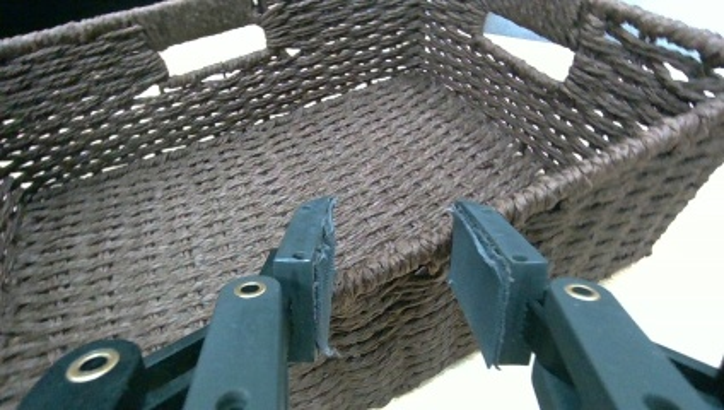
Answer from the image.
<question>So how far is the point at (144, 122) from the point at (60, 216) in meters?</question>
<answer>Approximately 0.095 m</answer>
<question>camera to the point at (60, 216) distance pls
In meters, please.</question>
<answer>Approximately 0.281 m</answer>
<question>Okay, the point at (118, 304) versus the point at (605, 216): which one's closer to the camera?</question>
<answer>The point at (605, 216)</answer>
